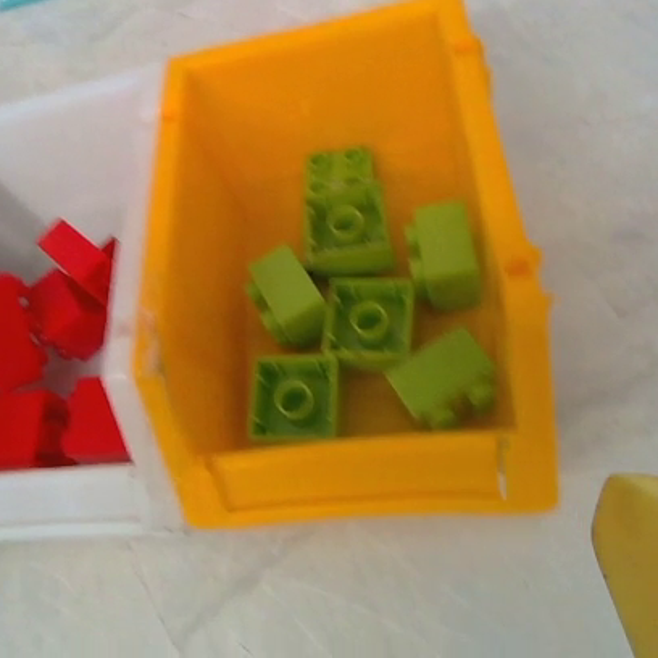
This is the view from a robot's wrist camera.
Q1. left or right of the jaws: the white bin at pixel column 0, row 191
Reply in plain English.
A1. The lateral correction needed for the white bin at pixel column 0, row 191 is to the left.

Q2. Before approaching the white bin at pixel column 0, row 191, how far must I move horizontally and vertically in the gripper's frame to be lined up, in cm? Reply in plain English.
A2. The alignment correction needed for the white bin at pixel column 0, row 191 in the gripper's own frame is 13 cm to the left and 3 cm down.

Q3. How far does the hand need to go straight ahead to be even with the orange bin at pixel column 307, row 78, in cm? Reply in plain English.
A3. The approach depth from the fingertips to the orange bin at pixel column 307, row 78 is about 19 cm.

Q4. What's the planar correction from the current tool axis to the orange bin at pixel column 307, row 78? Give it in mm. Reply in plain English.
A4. To line the gripper up with the orange bin at pixel column 307, row 78 in its own frame, it should move 14 mm to the right and 30 mm up.

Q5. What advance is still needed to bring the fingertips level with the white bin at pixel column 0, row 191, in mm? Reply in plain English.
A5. The white bin at pixel column 0, row 191 lies ahead of the gripper tips, along the gripper axis, by 223 mm.

